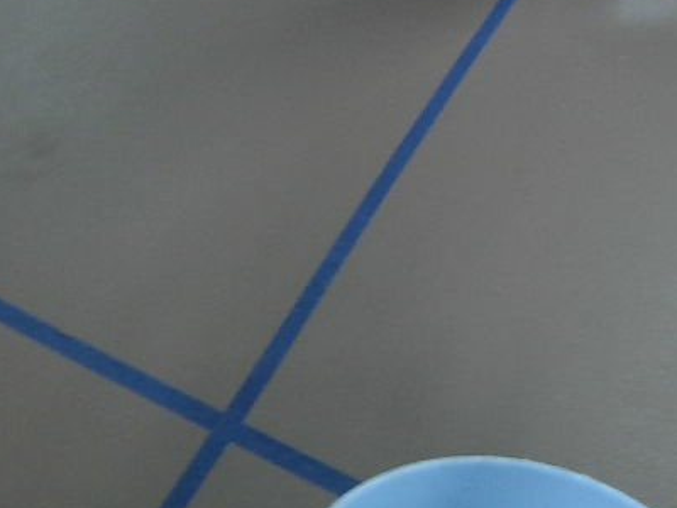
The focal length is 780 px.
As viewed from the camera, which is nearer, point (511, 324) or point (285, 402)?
point (285, 402)

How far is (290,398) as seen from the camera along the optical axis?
14.79 inches

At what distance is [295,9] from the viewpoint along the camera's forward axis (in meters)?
0.56

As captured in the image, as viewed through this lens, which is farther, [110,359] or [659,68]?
[659,68]

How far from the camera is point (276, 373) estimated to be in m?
0.38

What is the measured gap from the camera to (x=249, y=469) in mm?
354

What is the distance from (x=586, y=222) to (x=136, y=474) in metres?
0.28

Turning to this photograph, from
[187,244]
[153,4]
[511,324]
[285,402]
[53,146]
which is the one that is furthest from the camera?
[153,4]

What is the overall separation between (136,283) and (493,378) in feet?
0.62

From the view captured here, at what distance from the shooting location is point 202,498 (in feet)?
1.14

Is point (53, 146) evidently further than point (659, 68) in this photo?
No

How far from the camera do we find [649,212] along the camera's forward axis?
0.45 meters

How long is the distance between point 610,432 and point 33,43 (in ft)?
1.42

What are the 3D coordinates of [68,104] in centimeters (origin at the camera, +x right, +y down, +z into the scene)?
(-16.5, -9.2, 50.0)

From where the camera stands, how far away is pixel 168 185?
1.506 feet

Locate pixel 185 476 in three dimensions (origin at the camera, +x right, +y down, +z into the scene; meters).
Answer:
(-0.067, 0.099, 0.353)

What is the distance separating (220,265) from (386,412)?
4.81 inches

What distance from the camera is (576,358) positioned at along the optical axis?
0.39m

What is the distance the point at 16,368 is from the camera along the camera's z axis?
1.271 ft

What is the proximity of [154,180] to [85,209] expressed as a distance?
4.1cm

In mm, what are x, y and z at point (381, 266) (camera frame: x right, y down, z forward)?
(24, 7, 424)

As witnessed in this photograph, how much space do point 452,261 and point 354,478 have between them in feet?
0.44

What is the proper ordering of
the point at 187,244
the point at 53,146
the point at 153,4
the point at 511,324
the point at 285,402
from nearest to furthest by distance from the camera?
the point at 285,402, the point at 511,324, the point at 187,244, the point at 53,146, the point at 153,4
